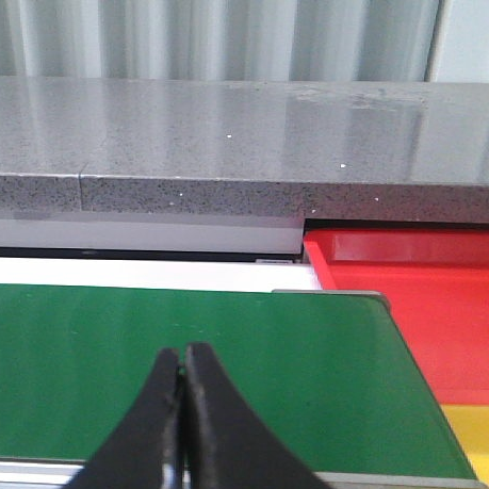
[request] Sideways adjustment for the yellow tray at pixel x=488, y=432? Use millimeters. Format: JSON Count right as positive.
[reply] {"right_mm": 182}
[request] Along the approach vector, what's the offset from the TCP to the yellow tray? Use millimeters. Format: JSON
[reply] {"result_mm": 162}
